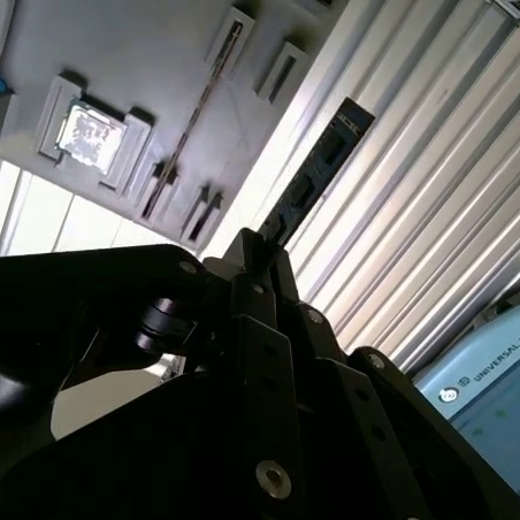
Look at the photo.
(1) I want to know how far the ram @ (x=318, y=174) is from the teach pendant @ (x=519, y=391). [cm]
Solution: 36.4 cm.
(2) Where along the depth axis is the ram, counting from the camera, in cm?
Solution: 12.8 cm.
(3) If you measured the ram with a tape, what would you get along its longest side, in cm?
Solution: 4.7 cm.
(4) In this picture, how far from the camera is the teach pendant, in cm?
Solution: 39.0 cm.
